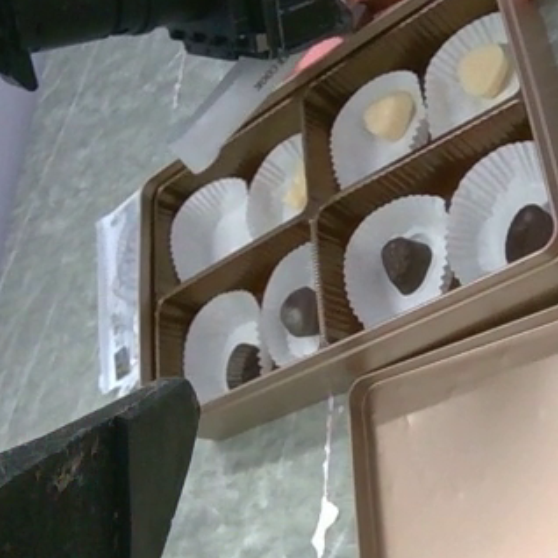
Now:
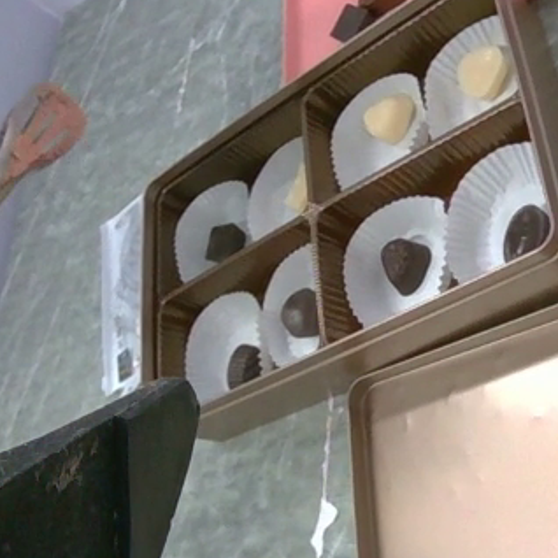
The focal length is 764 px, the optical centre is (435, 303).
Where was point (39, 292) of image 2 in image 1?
[34, 289]
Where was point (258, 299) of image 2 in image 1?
[257, 297]
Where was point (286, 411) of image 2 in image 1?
[286, 410]
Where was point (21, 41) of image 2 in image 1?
hidden
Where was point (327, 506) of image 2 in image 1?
[328, 505]
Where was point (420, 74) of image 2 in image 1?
[420, 71]
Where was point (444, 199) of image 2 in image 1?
[445, 198]
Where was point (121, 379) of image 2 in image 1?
[118, 378]
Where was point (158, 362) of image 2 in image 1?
[157, 361]
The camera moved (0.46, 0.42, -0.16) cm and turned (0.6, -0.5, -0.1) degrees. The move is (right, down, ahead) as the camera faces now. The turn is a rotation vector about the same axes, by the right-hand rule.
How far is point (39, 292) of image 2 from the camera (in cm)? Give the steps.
Match in image 1: (34, 289)
Lens distortion: small
Corrected for the turn = (34, 289) rotated by (-0.6, 0.5, 0.1) degrees = (43, 296)
Parallax in x = 43 − 39 = 4 px, too small to triangulate
Estimated depth ≈ 76.8 cm
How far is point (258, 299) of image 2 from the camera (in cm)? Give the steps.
Match in image 1: (257, 297)
Lens distortion: small
Corrected for the turn = (257, 297) rotated by (-0.6, 0.5, 0.1) degrees = (264, 305)
Parallax in x = 264 − 258 = 6 px, too small to triangulate
Estimated depth ≈ 53.7 cm
